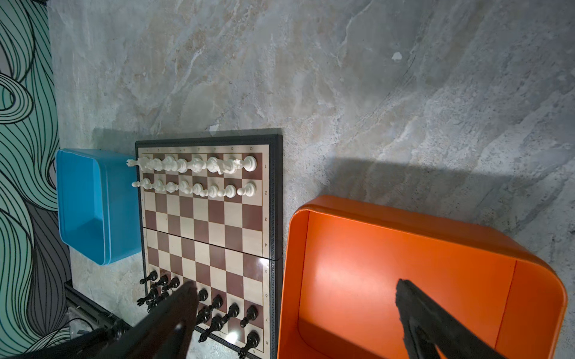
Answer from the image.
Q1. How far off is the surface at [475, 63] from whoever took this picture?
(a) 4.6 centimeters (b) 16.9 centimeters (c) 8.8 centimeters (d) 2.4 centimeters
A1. (b)

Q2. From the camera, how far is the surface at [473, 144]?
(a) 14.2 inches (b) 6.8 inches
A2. (b)

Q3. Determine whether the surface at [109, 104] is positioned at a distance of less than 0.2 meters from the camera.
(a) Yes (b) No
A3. (b)

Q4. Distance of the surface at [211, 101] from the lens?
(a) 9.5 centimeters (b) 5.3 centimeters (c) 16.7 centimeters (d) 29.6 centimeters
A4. (d)

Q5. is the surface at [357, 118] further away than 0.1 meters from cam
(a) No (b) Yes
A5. (b)

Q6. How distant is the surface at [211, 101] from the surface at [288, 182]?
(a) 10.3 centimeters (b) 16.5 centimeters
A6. (b)

